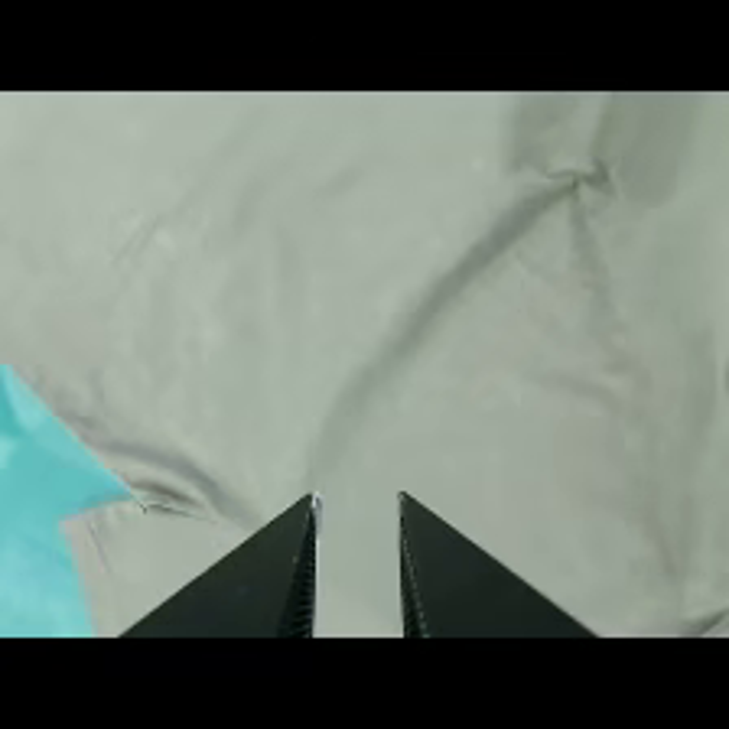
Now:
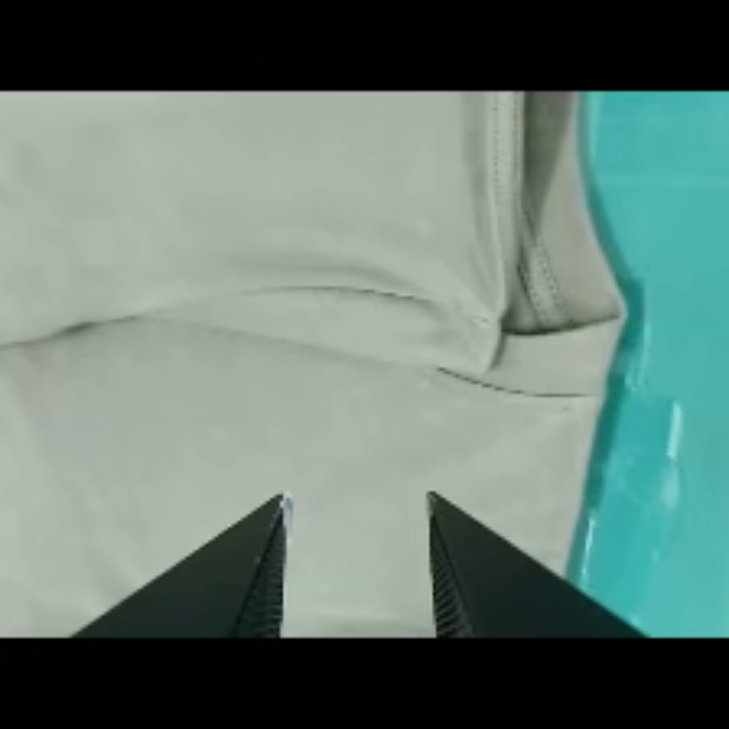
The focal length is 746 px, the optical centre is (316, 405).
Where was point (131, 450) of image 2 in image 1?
[352, 369]
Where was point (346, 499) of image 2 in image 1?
[552, 472]
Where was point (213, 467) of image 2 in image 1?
[429, 406]
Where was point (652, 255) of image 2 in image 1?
out of view
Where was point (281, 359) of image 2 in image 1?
[531, 327]
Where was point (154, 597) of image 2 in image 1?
on the gripper
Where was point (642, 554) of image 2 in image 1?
out of view
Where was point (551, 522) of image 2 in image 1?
out of view
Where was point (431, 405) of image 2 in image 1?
[671, 410]
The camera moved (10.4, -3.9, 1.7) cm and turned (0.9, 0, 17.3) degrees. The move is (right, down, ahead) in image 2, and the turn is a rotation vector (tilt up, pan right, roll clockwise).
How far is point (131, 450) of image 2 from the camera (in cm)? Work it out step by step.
Same point in image 1: (352, 369)
Lens distortion: small
With the camera's turn undone = (352, 369) rotated by (-0.9, 0, -17.3) degrees = (341, 371)
Shift in x = 341 - 131 = 210 px
Pixels from centre = 341 - 316 = 25 px
Depth = (focal length * move right - pixels from centre * move ahead) / shift = (746 * 10.4 - 25 * 1.7) / 210 = (7758.4 - 42.5) / 210 = 7715.9 / 210 = 36.7 cm
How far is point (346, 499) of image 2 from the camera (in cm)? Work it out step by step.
Same point in image 1: (552, 472)
Lens distortion: small
With the camera's turn undone = (552, 472) rotated by (-0.9, 0, -17.3) degrees = (563, 410)
Shift in x = 563 - 346 = 217 px
Pixels from centre = 563 - 316 = 247 px
Depth = (focal length * move right - pixels from centre * move ahead) / shift = (746 * 10.4 - 247 * 1.7) / 217 = (7758.4 - 419.9) / 217 = 7338.5 / 217 = 33.8 cm
